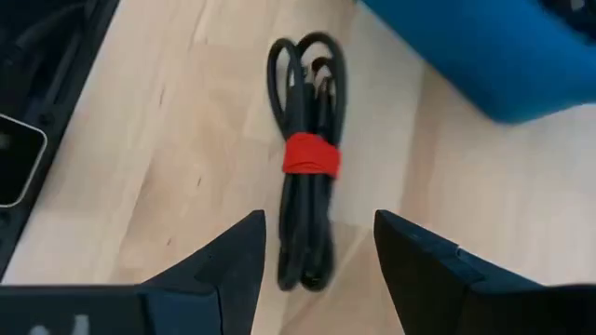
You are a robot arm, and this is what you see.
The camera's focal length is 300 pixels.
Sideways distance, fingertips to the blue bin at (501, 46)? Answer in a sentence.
With respect to the gripper tips, the lateral displacement of the blue bin at (501, 46) is 2.9in right.
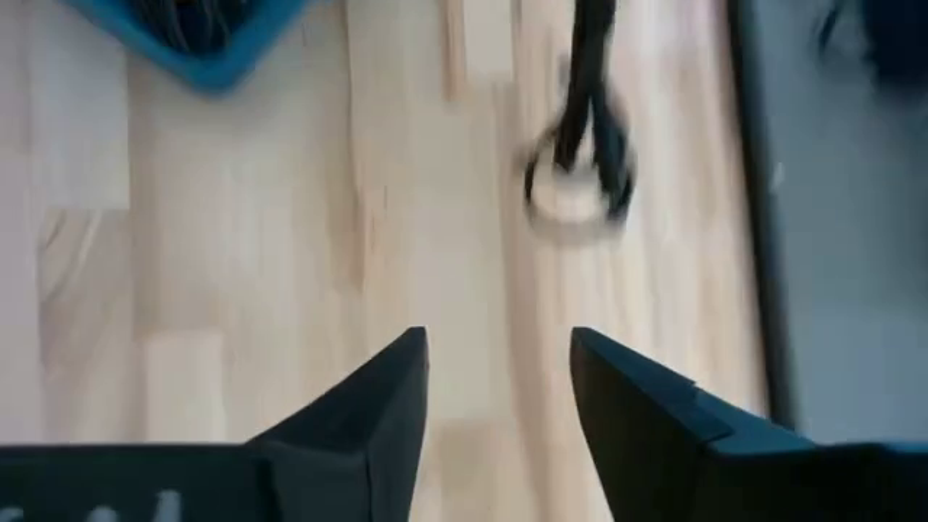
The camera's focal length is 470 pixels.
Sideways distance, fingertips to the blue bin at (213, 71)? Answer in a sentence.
With respect to the gripper tips, the lateral displacement of the blue bin at (213, 71) is 5.8in left.
